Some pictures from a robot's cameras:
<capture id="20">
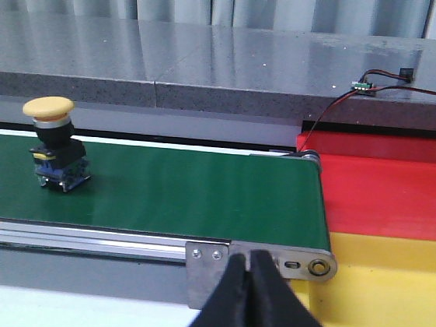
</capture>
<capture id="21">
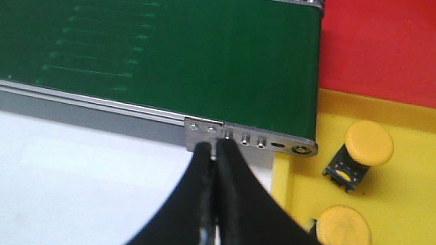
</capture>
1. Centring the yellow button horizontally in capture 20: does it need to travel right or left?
right
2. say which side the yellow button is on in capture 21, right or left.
right
